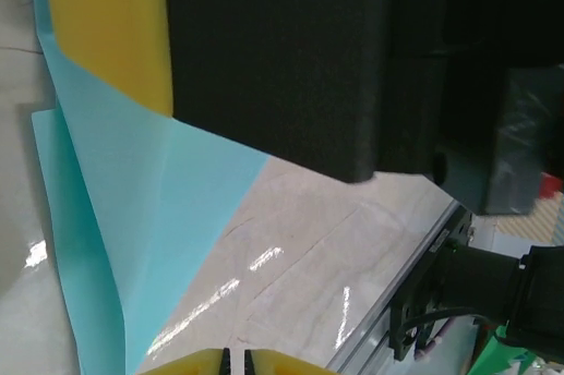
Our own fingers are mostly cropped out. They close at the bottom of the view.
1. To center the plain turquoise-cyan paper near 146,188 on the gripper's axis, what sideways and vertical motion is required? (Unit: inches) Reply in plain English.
The alignment correction needed for the plain turquoise-cyan paper near 146,188 in the tool frame is 1.1 in to the left and 0.8 in up.
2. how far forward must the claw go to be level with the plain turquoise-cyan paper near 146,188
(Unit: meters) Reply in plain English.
The forward distance from the fingertips along the tool axis to the plain turquoise-cyan paper near 146,188 is 0.051 m.
